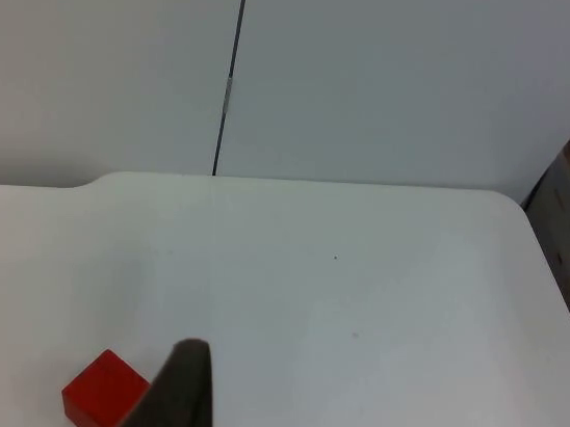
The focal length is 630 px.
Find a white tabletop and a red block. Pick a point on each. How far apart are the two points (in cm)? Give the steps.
White tabletop: pixel (343, 298), depth: about 64.5 cm
Red block: pixel (104, 394), depth: about 49.5 cm
Offset in the image plane: about 21.7 cm
Depth offset = 64.5 - 49.5 = 15.0 cm
Total distance = sqrt(offset in the image plane^2 + depth offset^2) = sqrt(21.7^2 + 15.0^2) = 26.4 cm
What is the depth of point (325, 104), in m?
0.66
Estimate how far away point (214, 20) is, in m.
0.57
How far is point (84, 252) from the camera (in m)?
0.64
